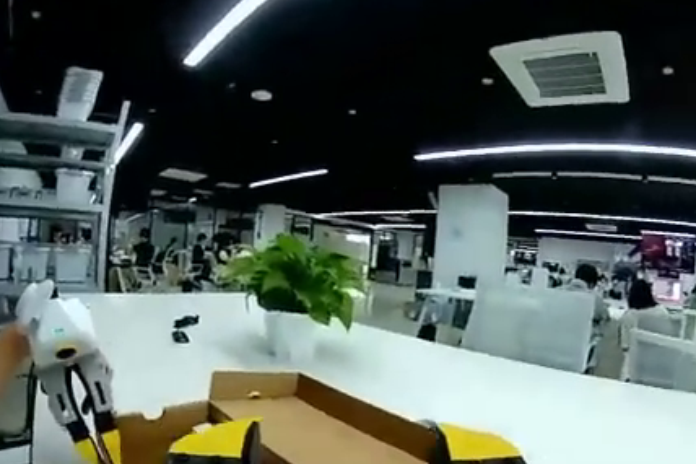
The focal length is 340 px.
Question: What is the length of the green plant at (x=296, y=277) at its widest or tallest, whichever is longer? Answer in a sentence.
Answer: The longest visible dimension of the green plant at (x=296, y=277) is 341 mm.

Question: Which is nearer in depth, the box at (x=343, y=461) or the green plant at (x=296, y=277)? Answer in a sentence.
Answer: Between the green plant at (x=296, y=277) and the box at (x=343, y=461), the nearer to the camera turns out to be the box.

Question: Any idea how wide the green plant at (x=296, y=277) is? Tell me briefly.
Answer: The green plant at (x=296, y=277) measures 184 mm across.

